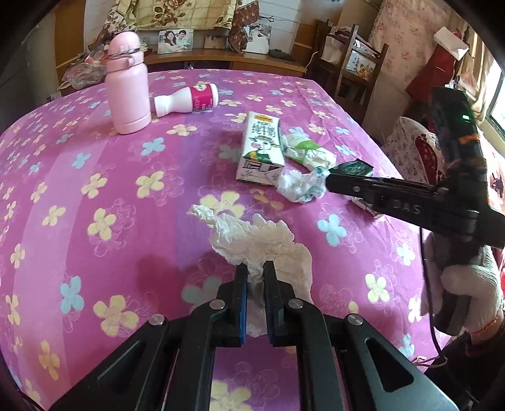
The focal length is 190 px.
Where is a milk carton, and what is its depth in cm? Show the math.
Pixel: (262, 163)
Edges: (241, 145), (282, 152)
Size in pixels = √((282 − 241)² + (152 − 145)²) = 42 px
Real size ≈ 4.6 cm
Depth = focal length × real size / size in pixels = 190 × 4.6 / 42 = 20.8 cm
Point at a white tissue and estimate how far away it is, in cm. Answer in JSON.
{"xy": [299, 187], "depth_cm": 19.6}
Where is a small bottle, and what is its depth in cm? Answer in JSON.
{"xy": [199, 97], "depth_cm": 26.9}
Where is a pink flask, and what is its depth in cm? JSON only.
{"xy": [127, 83], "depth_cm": 17.7}
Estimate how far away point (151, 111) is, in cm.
27.4
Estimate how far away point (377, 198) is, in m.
0.109
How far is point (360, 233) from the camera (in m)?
0.209
